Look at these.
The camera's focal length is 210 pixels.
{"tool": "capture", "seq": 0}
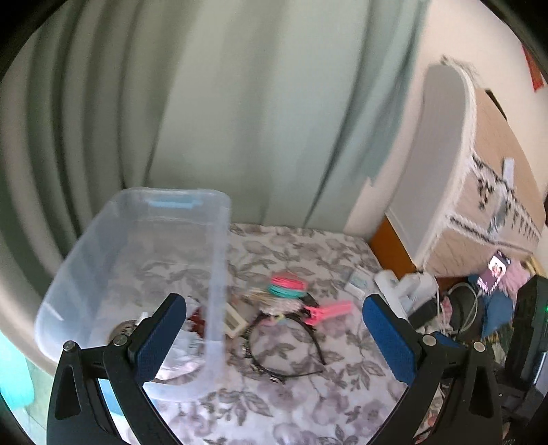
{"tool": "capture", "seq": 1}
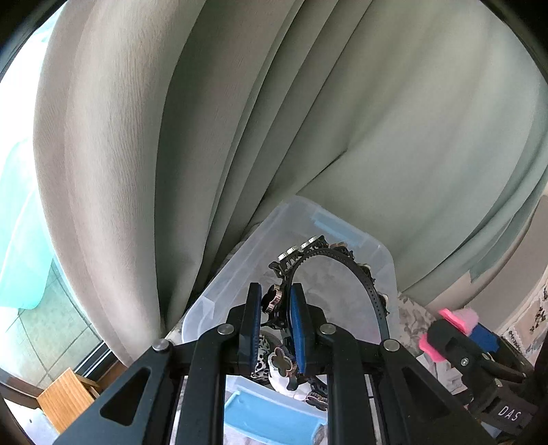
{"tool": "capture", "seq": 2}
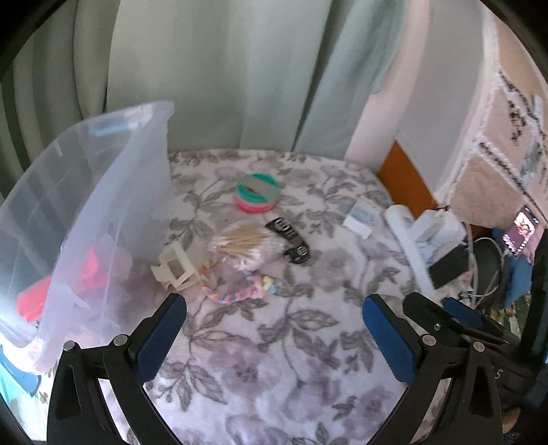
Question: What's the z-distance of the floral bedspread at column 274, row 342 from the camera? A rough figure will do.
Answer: roughly 20 centimetres

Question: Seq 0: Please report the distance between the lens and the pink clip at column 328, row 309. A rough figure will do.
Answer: roughly 34 centimetres

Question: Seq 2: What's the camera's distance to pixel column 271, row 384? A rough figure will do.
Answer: roughly 18 centimetres

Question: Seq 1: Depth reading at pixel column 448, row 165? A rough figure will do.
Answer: roughly 28 centimetres

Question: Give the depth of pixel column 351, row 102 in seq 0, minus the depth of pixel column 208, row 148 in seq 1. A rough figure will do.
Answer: 16 centimetres

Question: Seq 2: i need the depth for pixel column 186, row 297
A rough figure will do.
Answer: roughly 22 centimetres

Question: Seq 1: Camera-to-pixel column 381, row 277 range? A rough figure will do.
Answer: roughly 29 centimetres

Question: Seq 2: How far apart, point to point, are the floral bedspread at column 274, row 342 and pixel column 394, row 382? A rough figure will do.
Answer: roughly 16 centimetres

